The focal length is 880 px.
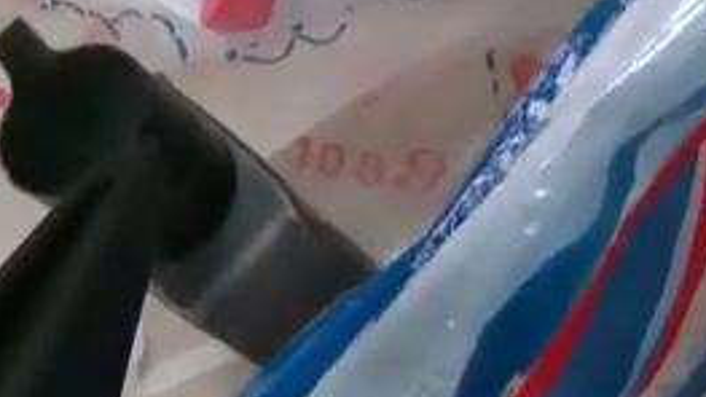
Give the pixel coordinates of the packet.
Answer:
(650, 181)

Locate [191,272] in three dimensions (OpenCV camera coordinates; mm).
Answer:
(-32, 15, 182)

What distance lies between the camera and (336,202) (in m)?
0.284

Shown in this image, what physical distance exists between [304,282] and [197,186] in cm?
3.3

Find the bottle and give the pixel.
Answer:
(165, 215)

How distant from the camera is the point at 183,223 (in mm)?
178

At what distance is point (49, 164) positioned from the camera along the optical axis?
161 millimetres

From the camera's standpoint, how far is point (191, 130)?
0.170 meters

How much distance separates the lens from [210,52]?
25.3 centimetres

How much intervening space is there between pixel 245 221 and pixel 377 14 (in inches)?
3.03

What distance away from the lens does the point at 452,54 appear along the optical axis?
0.786 feet

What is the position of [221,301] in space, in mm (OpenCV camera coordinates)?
(-26, 21, 183)

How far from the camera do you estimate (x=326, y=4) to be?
23.3 centimetres

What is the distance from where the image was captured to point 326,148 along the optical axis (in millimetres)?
277
